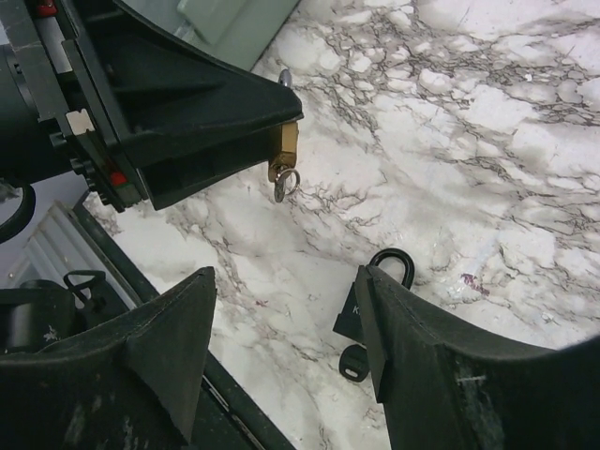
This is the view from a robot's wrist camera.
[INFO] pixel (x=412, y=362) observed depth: 0.078 m
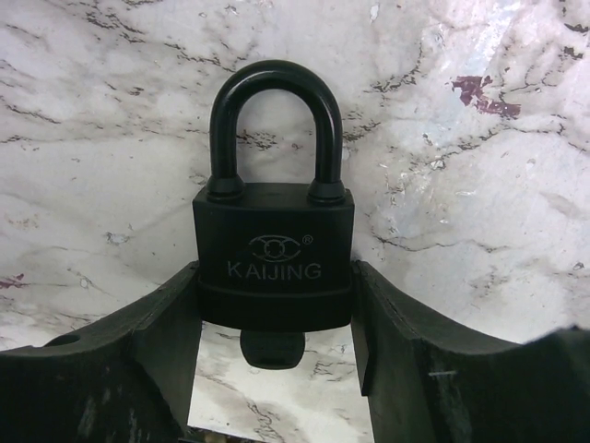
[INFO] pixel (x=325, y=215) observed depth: 0.115 m
